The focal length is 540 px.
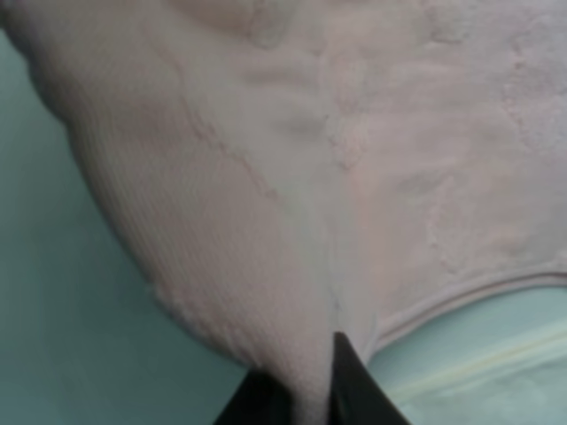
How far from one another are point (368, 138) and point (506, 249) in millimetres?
80

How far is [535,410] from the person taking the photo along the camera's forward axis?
0.872 ft

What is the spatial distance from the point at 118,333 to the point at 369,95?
0.134 m

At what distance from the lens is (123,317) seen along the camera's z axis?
0.208 m

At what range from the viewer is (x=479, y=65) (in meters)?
0.217

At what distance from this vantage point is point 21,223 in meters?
0.191

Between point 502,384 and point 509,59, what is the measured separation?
0.485 ft

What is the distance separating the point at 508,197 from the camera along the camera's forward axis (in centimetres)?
23.2

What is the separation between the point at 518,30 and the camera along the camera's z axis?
0.709 feet

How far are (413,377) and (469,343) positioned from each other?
0.030 m

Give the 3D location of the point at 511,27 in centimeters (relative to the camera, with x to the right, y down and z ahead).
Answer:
(8.9, -7.4, 21.5)

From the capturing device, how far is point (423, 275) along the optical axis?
227mm

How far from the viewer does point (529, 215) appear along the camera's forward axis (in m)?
0.235

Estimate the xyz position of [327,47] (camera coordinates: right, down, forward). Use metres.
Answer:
(0.016, -0.062, 0.203)

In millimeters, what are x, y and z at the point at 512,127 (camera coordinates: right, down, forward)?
(94, -36, 226)

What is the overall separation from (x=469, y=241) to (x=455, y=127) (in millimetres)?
49

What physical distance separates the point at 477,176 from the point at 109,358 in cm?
16.6

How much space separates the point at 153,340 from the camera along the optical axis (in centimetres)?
21.3
